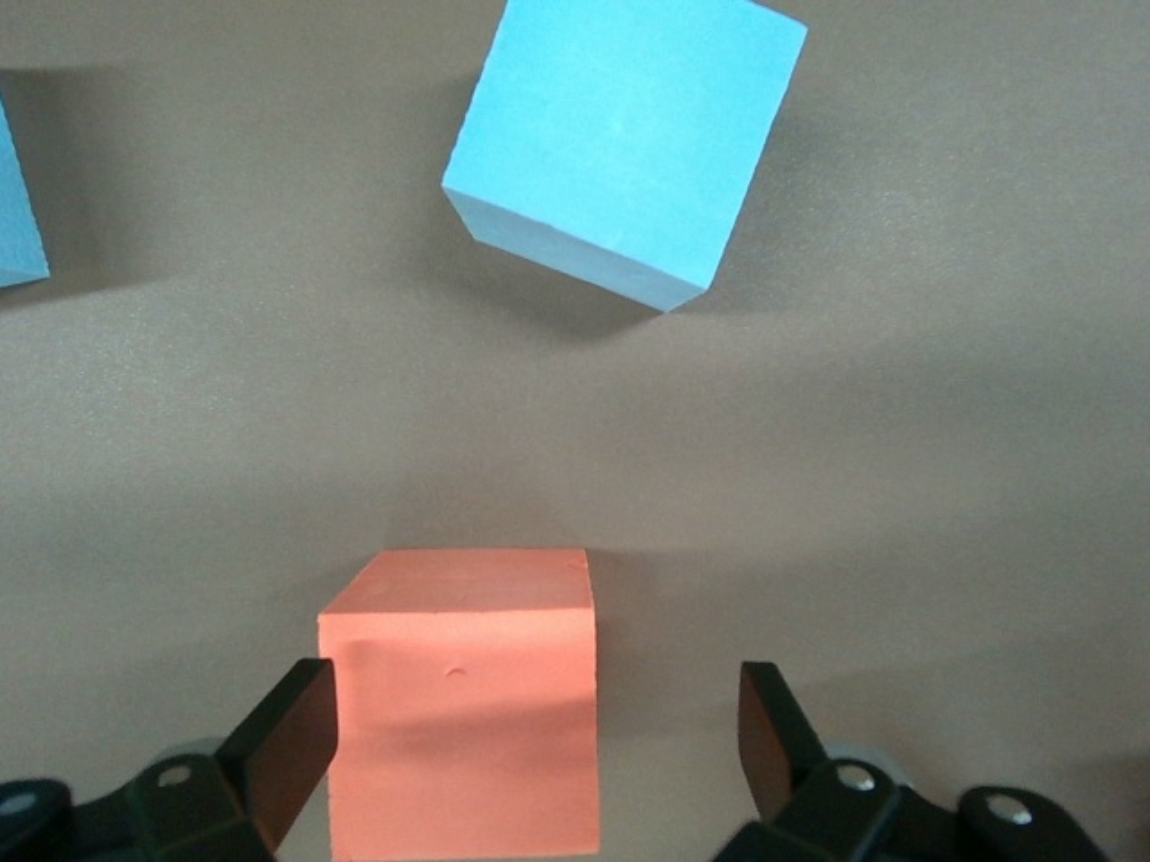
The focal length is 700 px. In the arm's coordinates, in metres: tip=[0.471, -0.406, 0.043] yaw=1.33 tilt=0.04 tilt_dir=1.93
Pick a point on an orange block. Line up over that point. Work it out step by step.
Orange block: pixel (466, 708)
Going straight down, the gripper lands at: (536, 701)
Error right in the image ~ -0.016 m
Error up in the image ~ 0.002 m
Image right, in the arm's axes = (cos(yaw), sin(yaw)) = (cos(1.33), sin(1.33)) = (0.238, 0.971)
Image up, in the arm's axes = (-sin(yaw), cos(yaw)) = (-0.971, 0.238)
Move = error right * image right + error up * image up = -0.016 * (0.238, 0.971) + 0.002 * (-0.971, 0.238) = (-0.006, -0.015) m
New position = tip + move = (0.471, -0.406) + (-0.006, -0.015) = (0.465, -0.421) m
Length of the move = sqrt((-0.006)**2 + (-0.015)**2) = 0.016 m
Lined up before moving (within 0.02 m)? 0.016 < 0.02, so yes
